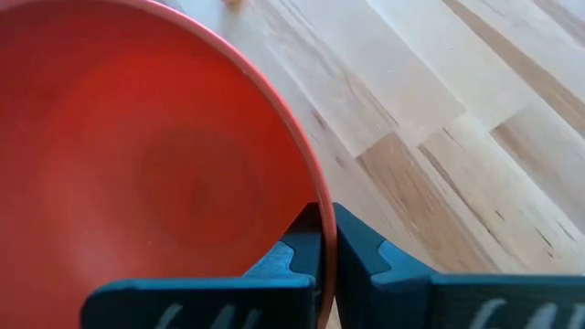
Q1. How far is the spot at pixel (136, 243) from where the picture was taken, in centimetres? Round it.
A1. Roughly 14 centimetres.

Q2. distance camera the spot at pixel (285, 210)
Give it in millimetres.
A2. Approximately 120 millimetres.

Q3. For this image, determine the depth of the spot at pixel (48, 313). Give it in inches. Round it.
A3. Roughly 5 inches.

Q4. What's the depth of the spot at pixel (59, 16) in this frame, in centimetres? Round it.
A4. I'd estimate 10 centimetres.

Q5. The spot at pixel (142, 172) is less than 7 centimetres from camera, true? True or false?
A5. False

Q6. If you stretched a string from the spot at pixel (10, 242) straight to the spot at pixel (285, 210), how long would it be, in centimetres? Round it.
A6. My estimate is 12 centimetres.

